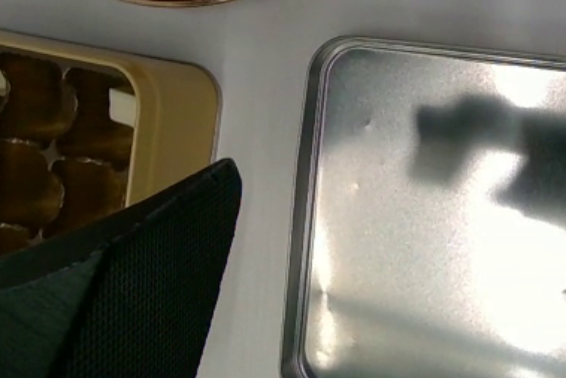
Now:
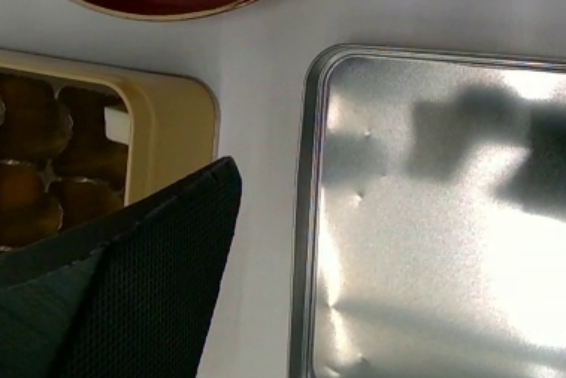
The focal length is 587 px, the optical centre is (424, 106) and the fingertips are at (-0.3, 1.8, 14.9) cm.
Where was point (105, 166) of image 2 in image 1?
[108, 148]
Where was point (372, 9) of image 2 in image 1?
[376, 3]
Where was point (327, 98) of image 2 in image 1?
[329, 89]
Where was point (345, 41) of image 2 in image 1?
[349, 32]
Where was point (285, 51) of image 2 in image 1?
[289, 41]
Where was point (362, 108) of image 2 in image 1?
[362, 99]
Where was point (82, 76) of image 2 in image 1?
[90, 58]
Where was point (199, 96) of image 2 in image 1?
[202, 82]
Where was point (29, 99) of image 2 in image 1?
[33, 80]
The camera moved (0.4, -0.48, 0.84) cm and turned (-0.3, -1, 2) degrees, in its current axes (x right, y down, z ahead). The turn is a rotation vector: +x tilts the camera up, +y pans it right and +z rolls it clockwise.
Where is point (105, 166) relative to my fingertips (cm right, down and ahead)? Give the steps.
Match in image 1: (108, 148)
Lens distortion: small
With the camera's turn undone = (108, 148) rotated by (0.3, 1, -2) degrees = (123, 155)
Parallax in x = 123 - 105 = 18 px
Pixels from centre = 123 - 424 = -301 px
Depth = (focal length · move right - pixels from centre · move ahead) / parallax = (587 · 0.4 - (-301) · 0.84) / 18 = (234.8 - (-252.84)) / 18 = 487.64 / 18 = 27.1 cm
Right of the camera ≈ -14.9 cm
Down from the camera ≈ 2.8 cm
Offset = (right, down, depth) - fingertips = (-14.9, 2.8, 27.1) - (-0.3, 1.8, 14.9) = (-14.6, 1.0, 12.2) cm
Between the fingers? no
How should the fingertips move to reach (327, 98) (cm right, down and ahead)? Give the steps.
Match in image 1: (329, 89)
Lens distortion: small, but the point shifts too little to triangulate reliably
Depth ≈ 27.8 cm
Right of the camera = (x - centre x) · depth / focal length = (327 - 424) · 27.8 / 587 = -4.6 cm
Down from the camera = (y - centre y) · depth / focal length = (98 - 106) · 27.8 / 587 = -0.4 cm
Offset = (right, down, depth) - fingertips = (-4.6, -0.4, 27.8) - (-0.3, 1.8, 14.9) = (-4.3, -2.2, 12.9) cm
Between the fingers? no
